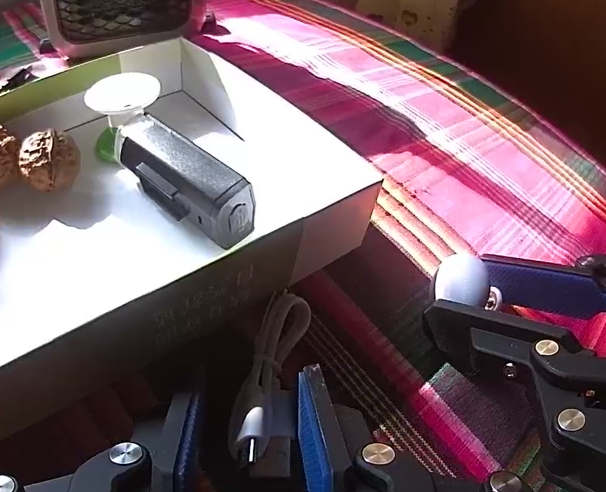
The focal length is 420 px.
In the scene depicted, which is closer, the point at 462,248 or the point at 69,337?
the point at 69,337

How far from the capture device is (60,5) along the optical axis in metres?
0.21

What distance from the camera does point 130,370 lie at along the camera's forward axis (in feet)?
0.37

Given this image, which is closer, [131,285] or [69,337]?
[69,337]

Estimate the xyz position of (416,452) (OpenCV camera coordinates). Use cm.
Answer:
(3.7, 6.4, 11.9)

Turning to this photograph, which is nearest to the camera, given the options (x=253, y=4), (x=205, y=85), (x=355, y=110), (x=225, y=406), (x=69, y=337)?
(x=69, y=337)

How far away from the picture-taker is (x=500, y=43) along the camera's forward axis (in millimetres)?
804

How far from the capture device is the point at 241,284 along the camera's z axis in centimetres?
12.5

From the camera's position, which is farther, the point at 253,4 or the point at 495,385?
the point at 253,4

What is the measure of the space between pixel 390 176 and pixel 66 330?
0.535 ft

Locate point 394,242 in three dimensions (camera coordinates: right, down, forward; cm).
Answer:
(3.9, -0.2, 17.6)

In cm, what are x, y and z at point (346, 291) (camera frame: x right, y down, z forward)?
(1.6, 1.7, 15.6)

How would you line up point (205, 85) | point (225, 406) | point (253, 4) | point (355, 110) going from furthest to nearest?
point (253, 4) > point (355, 110) > point (205, 85) > point (225, 406)

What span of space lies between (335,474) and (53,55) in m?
0.34

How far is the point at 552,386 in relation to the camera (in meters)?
0.09

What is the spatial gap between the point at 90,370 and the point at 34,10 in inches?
17.97

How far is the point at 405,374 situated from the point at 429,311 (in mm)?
23

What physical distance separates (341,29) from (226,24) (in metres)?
0.10

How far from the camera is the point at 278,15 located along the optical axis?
352mm

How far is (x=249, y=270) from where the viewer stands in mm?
123

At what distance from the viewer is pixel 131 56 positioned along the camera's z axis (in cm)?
19.4

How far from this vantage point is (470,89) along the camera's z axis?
29.8cm

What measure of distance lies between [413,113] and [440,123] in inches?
0.71
